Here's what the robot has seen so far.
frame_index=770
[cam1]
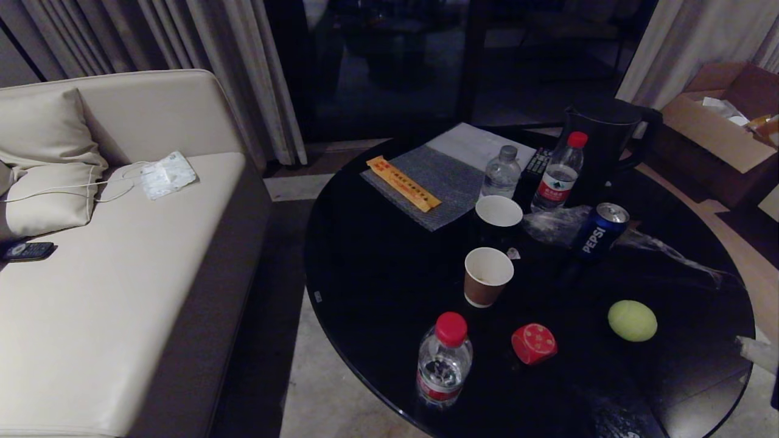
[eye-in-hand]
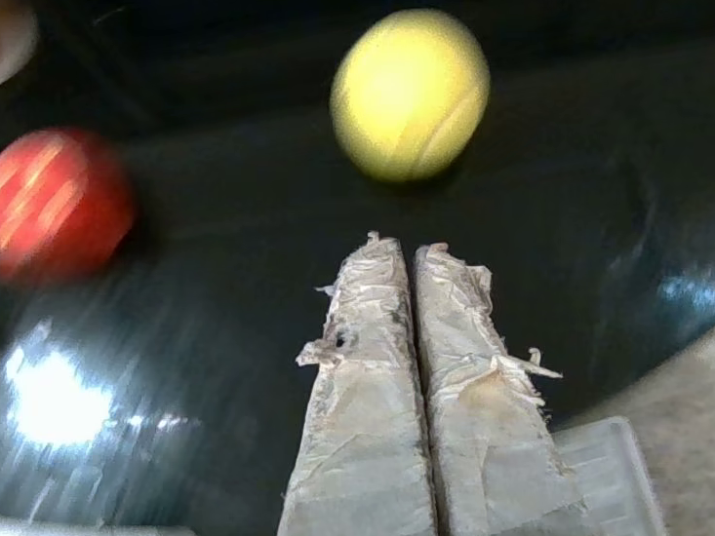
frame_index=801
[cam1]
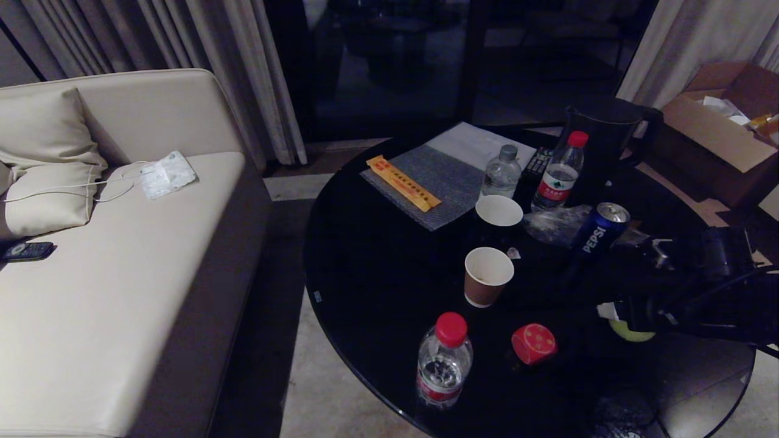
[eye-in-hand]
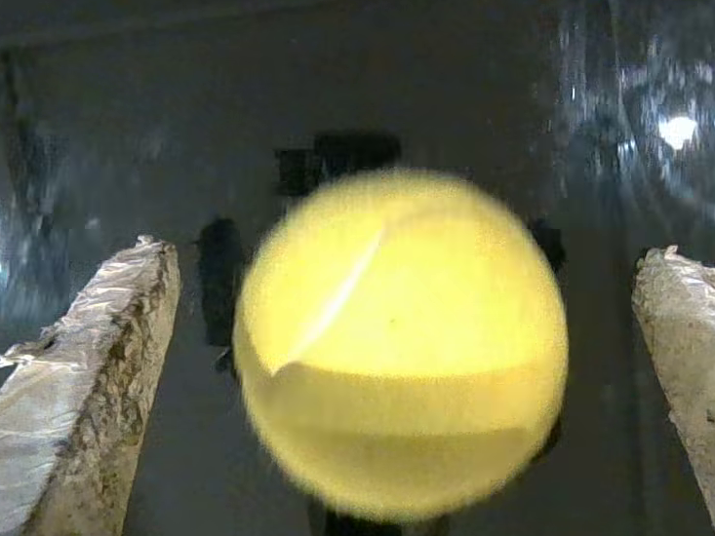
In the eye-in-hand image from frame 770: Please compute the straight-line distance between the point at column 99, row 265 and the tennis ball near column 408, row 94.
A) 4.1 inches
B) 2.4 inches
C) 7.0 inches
C

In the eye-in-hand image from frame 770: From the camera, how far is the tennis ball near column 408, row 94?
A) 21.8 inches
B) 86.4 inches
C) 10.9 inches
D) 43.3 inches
C

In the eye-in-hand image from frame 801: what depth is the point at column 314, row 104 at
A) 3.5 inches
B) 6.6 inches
B

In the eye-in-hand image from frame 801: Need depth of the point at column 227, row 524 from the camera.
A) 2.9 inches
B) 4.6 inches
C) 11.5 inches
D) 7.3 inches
D

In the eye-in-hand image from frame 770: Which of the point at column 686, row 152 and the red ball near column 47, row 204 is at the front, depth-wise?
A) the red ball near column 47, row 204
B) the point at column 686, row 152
A

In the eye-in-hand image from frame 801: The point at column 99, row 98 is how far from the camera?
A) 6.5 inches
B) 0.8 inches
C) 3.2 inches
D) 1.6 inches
A

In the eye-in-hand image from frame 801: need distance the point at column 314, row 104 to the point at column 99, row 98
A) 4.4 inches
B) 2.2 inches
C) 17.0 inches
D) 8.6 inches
B

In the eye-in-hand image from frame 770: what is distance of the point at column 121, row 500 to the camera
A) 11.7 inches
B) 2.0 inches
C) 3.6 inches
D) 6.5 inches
A

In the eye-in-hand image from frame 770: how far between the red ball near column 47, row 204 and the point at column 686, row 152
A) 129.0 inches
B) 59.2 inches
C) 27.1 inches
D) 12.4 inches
D

